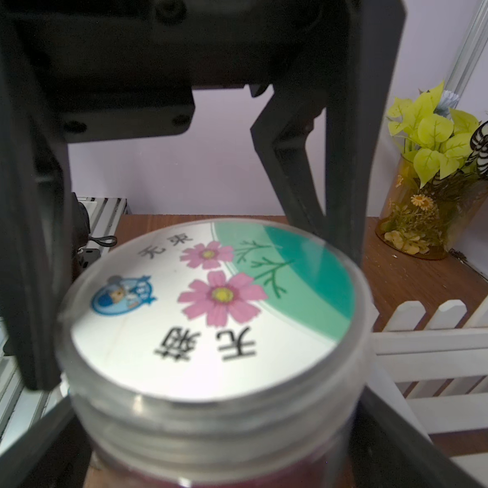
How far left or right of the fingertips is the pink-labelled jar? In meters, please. left by 0.004
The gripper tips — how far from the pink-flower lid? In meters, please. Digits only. 0.045
